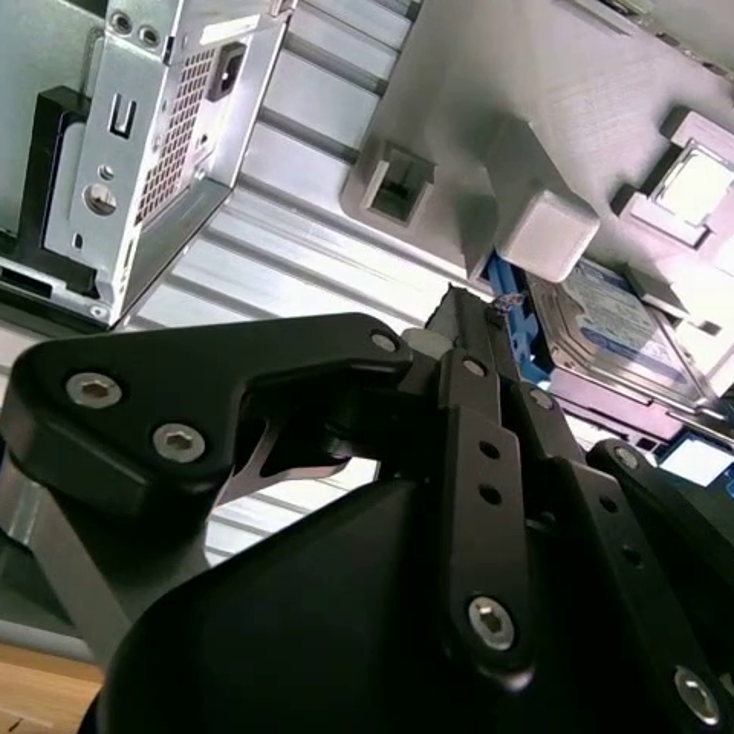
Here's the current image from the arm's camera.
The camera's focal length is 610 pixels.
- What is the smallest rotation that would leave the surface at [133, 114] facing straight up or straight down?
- about 2 deg
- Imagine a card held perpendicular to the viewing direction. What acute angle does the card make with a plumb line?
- about 56 deg
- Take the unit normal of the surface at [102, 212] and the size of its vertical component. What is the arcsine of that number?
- about 88 deg
